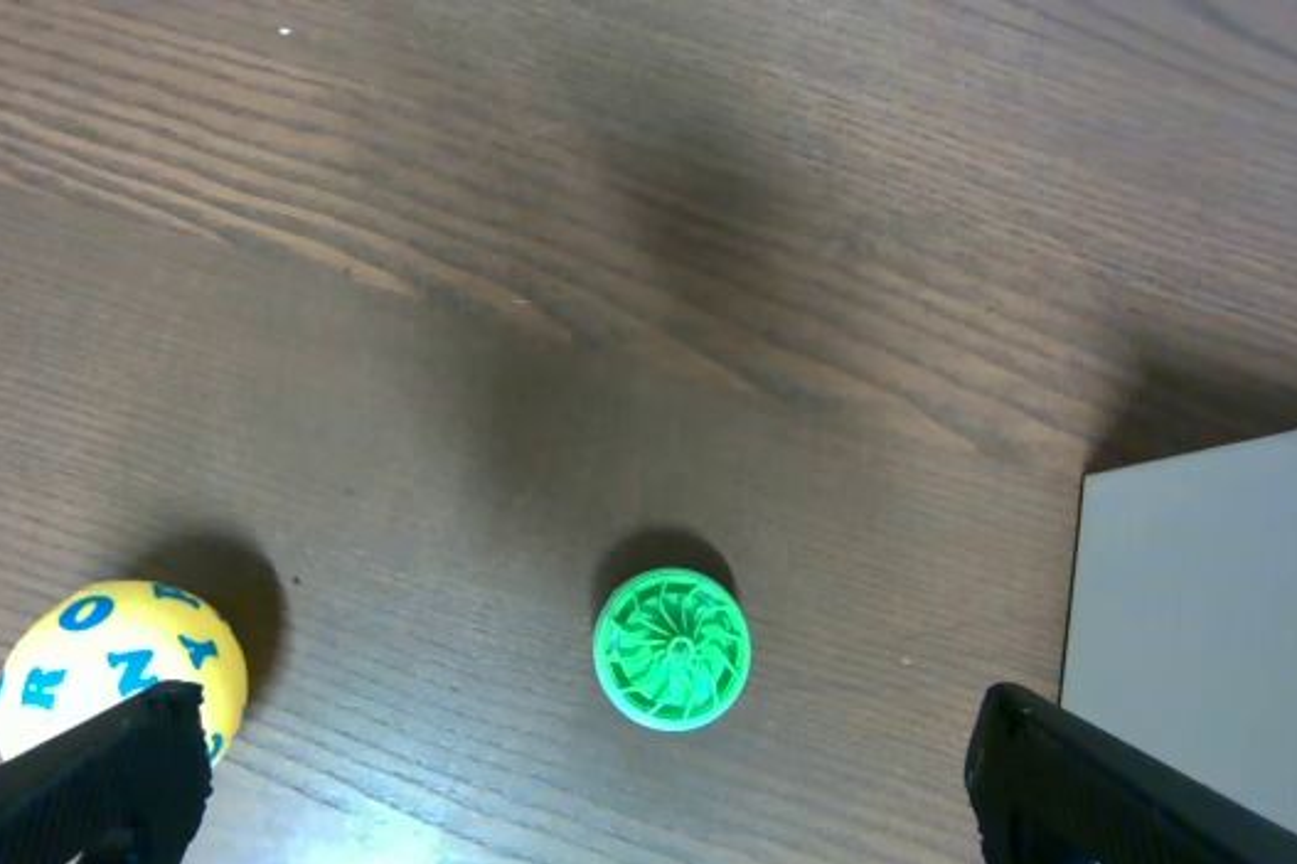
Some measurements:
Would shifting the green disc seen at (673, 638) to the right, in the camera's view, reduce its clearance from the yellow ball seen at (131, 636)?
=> no
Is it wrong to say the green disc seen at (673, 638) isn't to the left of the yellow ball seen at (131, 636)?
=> no
